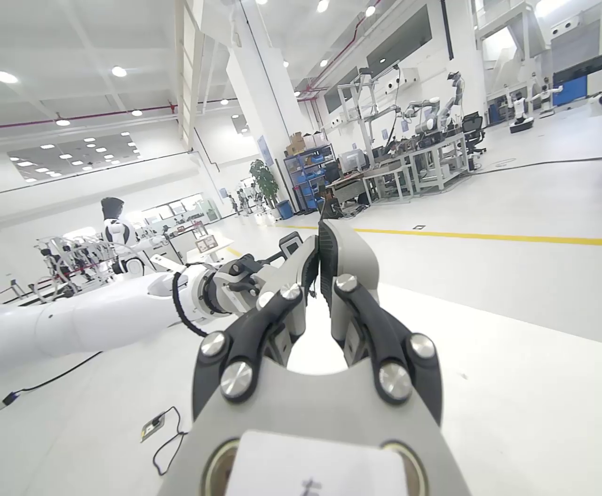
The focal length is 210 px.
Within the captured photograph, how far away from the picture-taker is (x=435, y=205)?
3125 mm

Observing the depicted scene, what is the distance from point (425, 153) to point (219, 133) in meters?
5.892

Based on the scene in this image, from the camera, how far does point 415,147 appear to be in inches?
147.51

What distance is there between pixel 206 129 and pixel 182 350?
6.458m

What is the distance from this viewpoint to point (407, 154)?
362.5cm

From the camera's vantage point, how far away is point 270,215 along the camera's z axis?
5982mm

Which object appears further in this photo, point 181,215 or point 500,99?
point 181,215

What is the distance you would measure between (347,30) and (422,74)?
234.3 cm

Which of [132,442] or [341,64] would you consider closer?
[132,442]

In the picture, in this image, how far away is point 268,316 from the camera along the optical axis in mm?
79

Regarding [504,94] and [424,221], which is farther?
[504,94]

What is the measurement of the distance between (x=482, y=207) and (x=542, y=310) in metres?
1.718

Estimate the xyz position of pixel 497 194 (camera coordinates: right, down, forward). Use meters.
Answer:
(2.324, -0.492, 2.721)

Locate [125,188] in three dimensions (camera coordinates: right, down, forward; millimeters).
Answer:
(-5394, -1227, 5853)

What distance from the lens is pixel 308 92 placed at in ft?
22.132

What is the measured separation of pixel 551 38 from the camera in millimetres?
4385

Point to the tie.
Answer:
[322,208]

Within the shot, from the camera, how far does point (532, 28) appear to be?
4173 millimetres
